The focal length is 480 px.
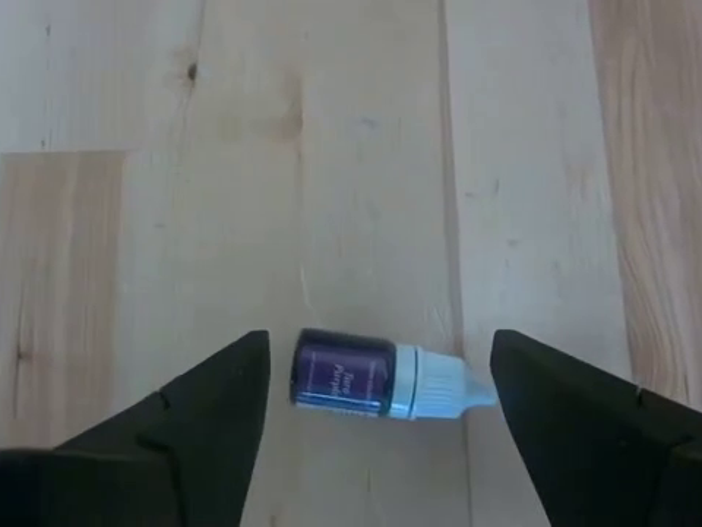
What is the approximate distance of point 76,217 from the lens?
133 mm

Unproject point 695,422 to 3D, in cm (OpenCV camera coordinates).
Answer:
(4.6, 2.1, 6.5)

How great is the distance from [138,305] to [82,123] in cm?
5.8

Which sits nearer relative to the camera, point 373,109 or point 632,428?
point 632,428

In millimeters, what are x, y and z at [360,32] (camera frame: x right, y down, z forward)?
(3, -70, 145)

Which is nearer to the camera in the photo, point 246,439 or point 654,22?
point 246,439

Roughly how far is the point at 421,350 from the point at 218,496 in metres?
0.060

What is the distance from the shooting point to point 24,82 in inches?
5.56

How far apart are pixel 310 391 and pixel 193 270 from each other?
49 mm

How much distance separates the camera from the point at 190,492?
63 millimetres

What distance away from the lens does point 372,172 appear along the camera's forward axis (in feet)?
0.447

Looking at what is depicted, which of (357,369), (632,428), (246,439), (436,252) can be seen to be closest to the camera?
(632,428)

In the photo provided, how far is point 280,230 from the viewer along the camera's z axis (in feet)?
0.435

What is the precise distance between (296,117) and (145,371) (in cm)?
8.2

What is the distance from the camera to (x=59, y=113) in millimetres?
139

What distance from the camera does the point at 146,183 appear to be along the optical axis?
0.135 metres

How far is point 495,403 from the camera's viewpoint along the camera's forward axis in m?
0.124

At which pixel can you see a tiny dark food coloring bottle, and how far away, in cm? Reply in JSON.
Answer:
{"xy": [347, 372], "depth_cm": 11.0}
